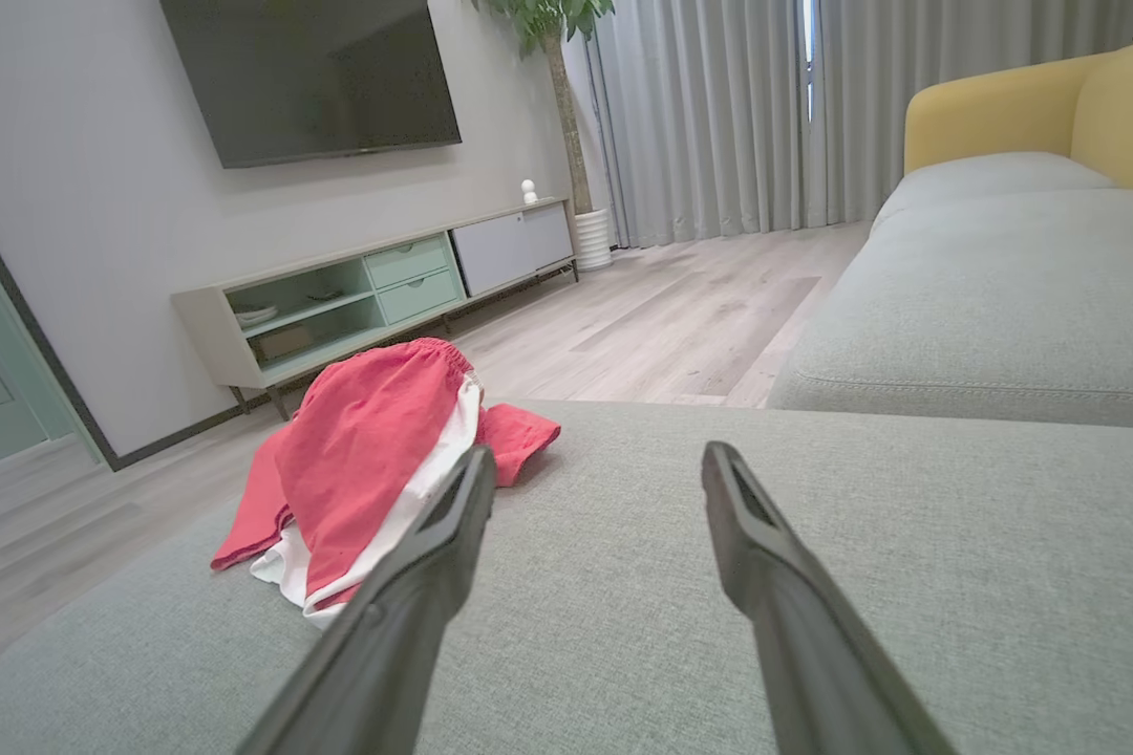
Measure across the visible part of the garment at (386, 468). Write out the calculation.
Physical size: about 20.5 cm
Edge pixels: (284, 595), (471, 365)
Size in the image = sqrt((471 - 284)^2 + (595 - 365)^2) = 296 px
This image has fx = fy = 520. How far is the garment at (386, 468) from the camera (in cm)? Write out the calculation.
Depth = focal length * physical size / size in the image = 520 * 20.5 / 296 = 36.0 cm
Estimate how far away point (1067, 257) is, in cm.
64.1
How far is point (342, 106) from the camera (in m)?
2.111
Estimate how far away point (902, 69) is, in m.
2.732
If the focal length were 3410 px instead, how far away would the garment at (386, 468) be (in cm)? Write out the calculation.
Depth = focal length * physical size / size in the image = 3410 * 20.5 / 296 = 236.2 cm
